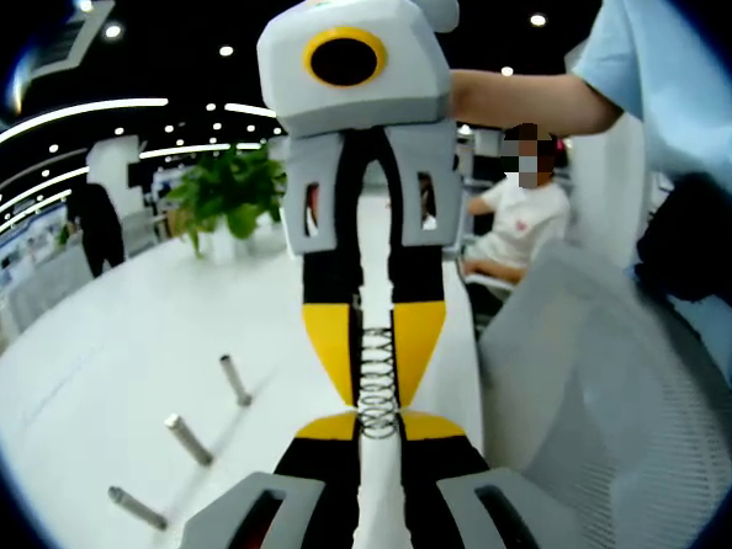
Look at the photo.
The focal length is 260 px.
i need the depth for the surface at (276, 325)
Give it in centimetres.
34.3 cm
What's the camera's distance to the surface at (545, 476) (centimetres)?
11.3 cm
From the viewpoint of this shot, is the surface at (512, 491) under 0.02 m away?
nope
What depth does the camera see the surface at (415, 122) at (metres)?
0.104 m
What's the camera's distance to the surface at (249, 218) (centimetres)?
54.6 cm
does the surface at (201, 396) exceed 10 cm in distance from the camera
yep
